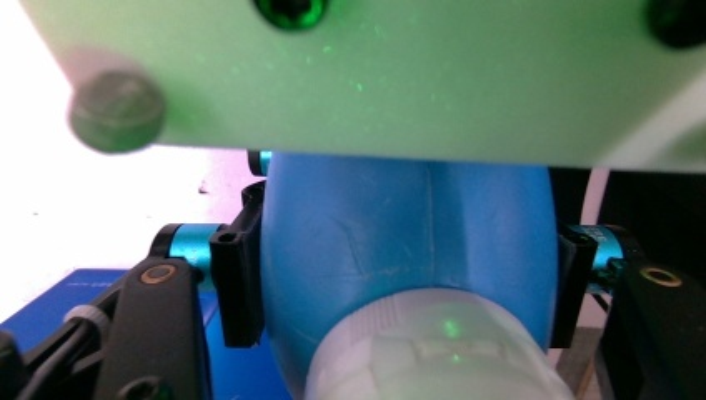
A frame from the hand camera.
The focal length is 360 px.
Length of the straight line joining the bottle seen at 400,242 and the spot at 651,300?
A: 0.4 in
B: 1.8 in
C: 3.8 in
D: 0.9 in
B
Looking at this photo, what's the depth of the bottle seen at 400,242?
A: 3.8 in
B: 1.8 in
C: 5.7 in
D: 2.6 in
D
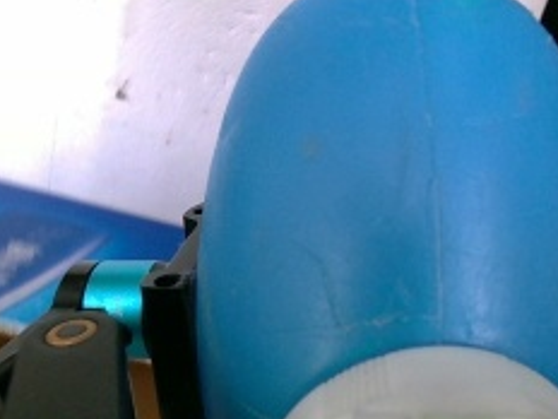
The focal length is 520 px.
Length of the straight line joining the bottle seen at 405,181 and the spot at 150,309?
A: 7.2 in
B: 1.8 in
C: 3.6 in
B
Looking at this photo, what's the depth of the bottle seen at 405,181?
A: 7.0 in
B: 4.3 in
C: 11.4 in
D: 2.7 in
D
